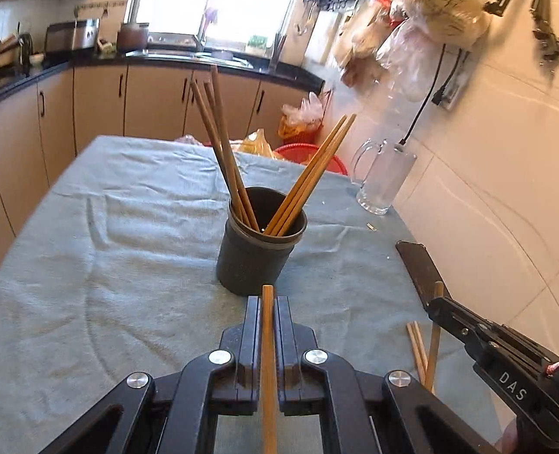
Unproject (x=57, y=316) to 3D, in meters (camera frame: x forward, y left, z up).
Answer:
(0.191, 0.227, -0.091)

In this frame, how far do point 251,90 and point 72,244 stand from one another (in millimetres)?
1289

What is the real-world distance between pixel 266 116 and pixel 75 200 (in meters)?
1.264

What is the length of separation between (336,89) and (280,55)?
2.397 ft

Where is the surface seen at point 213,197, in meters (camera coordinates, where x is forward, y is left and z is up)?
(0.423, 0.107, 0.048)

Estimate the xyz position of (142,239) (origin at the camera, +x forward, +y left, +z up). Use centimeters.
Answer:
(31.1, 17.6, -1.6)

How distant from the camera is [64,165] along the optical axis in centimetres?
118.0

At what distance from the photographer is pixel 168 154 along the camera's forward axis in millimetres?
487

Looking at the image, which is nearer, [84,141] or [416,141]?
[416,141]

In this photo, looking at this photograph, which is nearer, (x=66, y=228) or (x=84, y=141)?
(x=66, y=228)

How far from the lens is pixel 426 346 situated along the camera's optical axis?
0.315 m

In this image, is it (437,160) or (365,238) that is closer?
(365,238)

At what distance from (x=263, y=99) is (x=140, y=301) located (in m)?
1.348

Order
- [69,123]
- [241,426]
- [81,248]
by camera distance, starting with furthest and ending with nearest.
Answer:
[69,123] → [81,248] → [241,426]

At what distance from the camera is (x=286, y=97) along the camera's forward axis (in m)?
1.359

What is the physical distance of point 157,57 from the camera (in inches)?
43.26

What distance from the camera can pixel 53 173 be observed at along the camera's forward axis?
3.452 ft

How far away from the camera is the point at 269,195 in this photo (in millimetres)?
299

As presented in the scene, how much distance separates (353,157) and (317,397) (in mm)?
1032

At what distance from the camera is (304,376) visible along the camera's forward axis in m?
0.069

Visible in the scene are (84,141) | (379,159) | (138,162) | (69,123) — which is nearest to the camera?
(138,162)

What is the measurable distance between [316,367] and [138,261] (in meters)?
0.280

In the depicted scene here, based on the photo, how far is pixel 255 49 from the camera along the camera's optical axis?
1611mm
